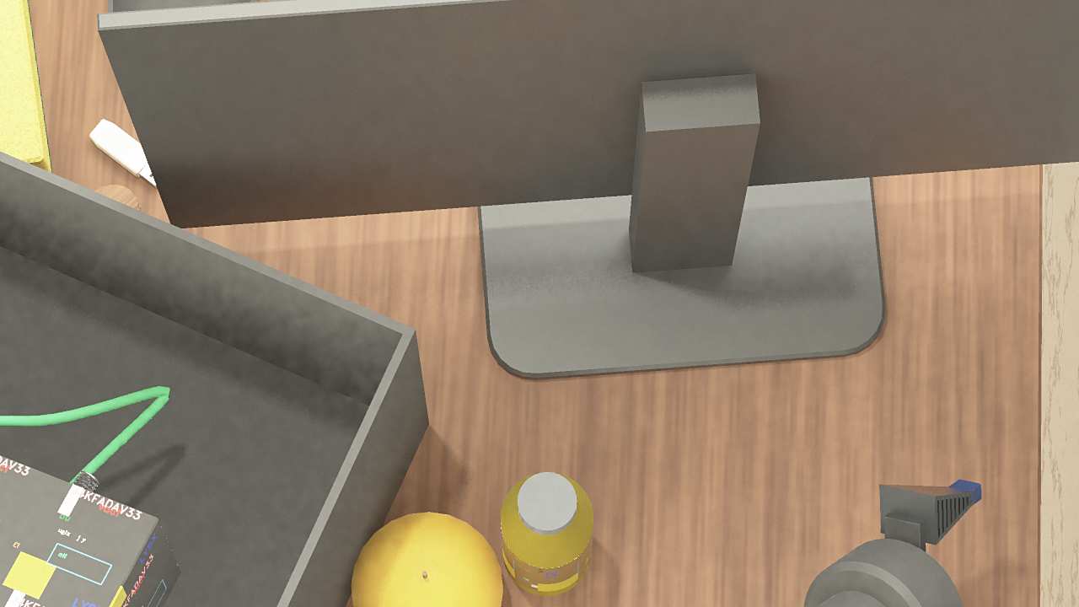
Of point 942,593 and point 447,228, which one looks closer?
point 942,593

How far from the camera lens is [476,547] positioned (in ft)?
6.29

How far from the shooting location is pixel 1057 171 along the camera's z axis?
8.217 ft

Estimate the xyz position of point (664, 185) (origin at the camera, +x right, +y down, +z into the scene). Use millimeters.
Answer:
(63, -60, 1838)

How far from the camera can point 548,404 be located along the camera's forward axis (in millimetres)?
1999

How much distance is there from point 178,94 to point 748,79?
0.27 metres

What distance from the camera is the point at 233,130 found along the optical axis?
178.1 centimetres

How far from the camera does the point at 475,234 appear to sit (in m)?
2.02

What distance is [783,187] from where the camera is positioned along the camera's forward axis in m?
2.02

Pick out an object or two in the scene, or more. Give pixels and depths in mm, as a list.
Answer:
- bottle (546,533): 1840 mm

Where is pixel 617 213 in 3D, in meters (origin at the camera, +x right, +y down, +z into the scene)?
(0.043, -0.050, 2.015)

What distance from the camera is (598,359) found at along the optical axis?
199.5 cm

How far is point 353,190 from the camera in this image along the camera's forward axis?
190.1cm

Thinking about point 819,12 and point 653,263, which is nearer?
point 819,12

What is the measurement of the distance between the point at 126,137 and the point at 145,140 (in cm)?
24.3

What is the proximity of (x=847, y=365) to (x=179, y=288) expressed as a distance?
0.37 metres

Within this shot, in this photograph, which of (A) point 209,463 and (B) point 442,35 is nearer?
(B) point 442,35

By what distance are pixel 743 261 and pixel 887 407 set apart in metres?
0.11
